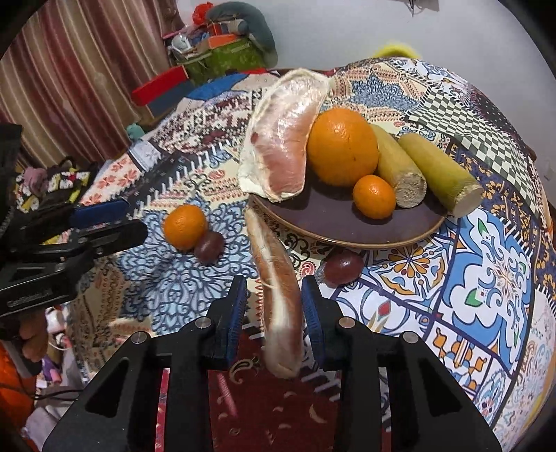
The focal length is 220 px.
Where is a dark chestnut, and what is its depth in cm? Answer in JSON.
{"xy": [209, 246], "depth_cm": 15.6}
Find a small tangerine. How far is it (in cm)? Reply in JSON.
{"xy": [374, 196], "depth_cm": 13.6}
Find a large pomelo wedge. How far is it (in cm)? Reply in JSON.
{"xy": [285, 139], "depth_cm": 14.8}
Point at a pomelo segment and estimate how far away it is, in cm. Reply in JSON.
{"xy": [276, 296], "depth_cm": 8.8}
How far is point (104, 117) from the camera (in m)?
1.094
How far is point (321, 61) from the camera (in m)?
1.095
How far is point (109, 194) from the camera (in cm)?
27.7
